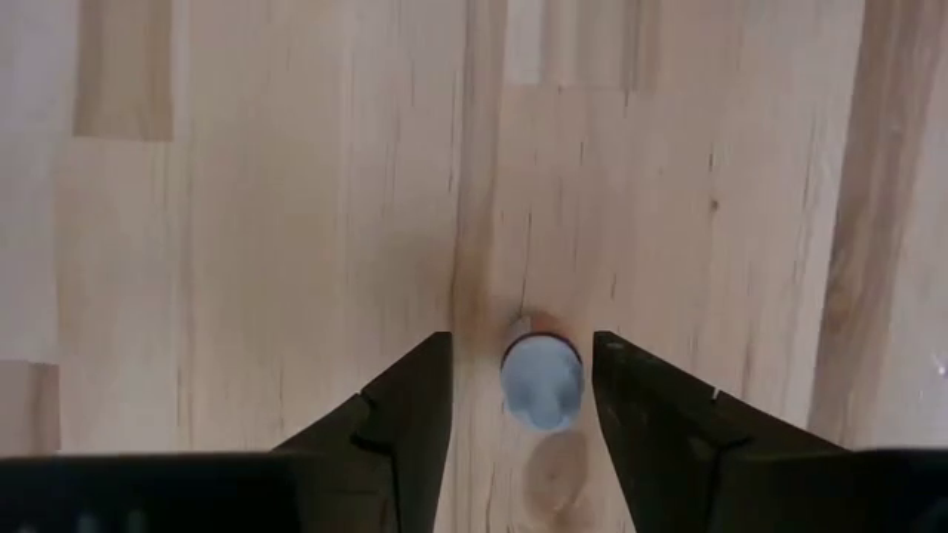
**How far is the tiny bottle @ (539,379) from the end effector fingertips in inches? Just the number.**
0.5

